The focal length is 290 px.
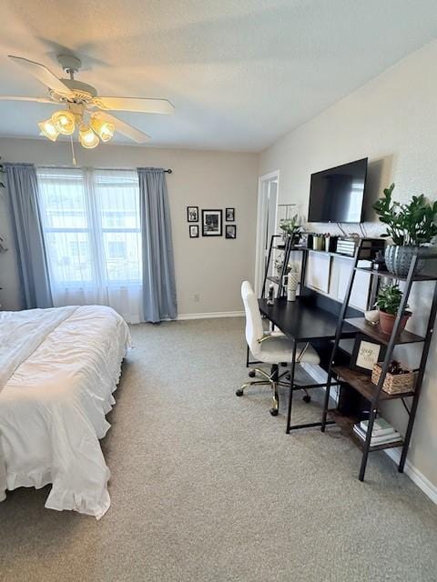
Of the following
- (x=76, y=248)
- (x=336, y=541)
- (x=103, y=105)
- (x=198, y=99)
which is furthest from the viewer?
(x=76, y=248)

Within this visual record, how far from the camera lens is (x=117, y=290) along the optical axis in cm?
432

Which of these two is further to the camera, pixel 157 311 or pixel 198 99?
pixel 157 311

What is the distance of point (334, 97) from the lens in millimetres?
2338

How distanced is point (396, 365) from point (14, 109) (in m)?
3.76

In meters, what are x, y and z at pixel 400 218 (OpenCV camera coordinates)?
(0.98, -0.39, 1.57)

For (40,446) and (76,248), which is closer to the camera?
(40,446)

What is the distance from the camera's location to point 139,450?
79.3 inches

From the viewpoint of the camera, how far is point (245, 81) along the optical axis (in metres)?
2.07

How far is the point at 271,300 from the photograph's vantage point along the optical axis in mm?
2955

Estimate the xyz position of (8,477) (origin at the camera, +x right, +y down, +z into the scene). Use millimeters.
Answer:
(-1123, 1001, 1557)

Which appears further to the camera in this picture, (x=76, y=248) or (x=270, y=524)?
(x=76, y=248)

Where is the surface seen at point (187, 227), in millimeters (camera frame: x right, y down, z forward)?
(-470, -946, 4352)

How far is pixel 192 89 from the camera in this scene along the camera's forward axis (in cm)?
221

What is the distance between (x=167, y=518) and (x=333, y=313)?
6.49 feet

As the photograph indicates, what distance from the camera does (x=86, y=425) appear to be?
158cm

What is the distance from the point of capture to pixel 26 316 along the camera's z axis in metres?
2.71

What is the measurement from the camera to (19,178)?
3697 mm

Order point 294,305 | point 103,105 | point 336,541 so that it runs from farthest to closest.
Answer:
1. point 294,305
2. point 103,105
3. point 336,541

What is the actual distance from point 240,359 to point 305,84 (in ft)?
8.52

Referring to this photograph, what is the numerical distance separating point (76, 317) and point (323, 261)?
7.80 ft

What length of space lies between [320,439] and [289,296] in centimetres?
137

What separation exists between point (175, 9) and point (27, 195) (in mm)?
3299
